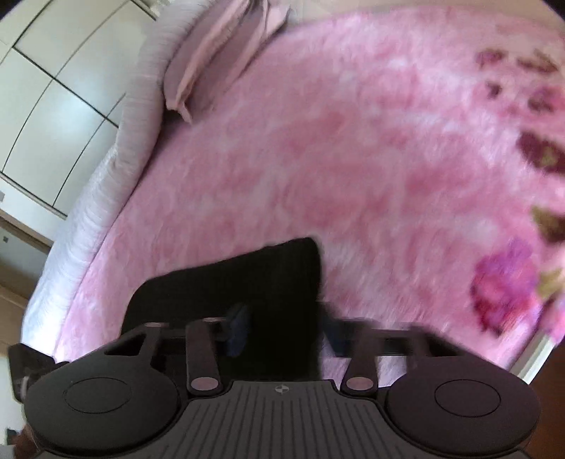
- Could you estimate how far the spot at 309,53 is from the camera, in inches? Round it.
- around 17 inches
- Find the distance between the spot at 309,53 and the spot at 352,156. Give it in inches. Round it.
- around 14 inches
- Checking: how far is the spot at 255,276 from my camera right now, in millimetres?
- around 167 millimetres
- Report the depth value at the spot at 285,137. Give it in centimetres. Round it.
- around 34 centimetres
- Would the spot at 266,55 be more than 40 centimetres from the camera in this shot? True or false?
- true
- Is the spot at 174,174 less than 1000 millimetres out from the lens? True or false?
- true
